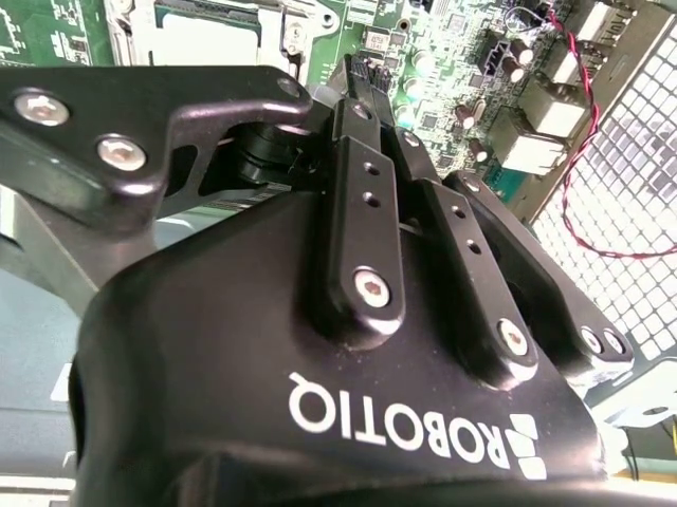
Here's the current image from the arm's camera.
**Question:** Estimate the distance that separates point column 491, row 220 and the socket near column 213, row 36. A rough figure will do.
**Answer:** The distance is about 13 cm.

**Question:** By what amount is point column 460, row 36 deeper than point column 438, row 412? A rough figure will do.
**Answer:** Depth difference is 11 cm.

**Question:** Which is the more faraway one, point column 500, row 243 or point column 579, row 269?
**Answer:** Point column 579, row 269, I'd say.

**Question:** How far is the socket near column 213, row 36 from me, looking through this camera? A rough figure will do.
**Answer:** Close to 17 cm.

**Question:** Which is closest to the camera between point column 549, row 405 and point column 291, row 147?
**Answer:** Point column 549, row 405, it seems.

